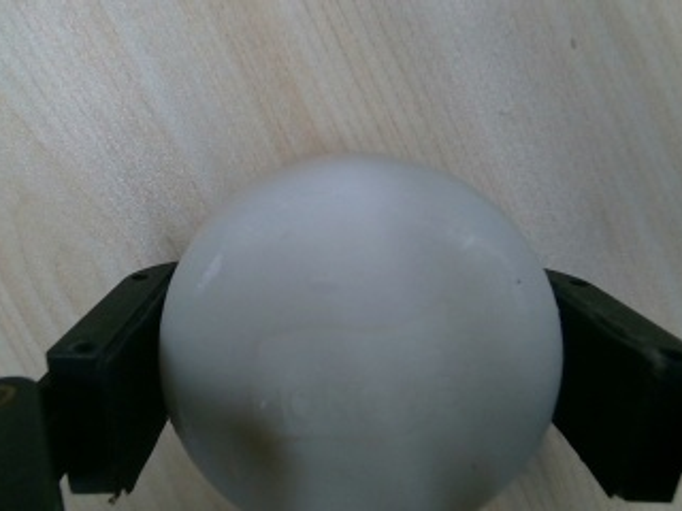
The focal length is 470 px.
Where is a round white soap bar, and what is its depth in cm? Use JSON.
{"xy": [363, 339], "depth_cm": 6.5}
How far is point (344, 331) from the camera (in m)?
0.065
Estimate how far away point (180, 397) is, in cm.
7.2
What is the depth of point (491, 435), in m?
0.068
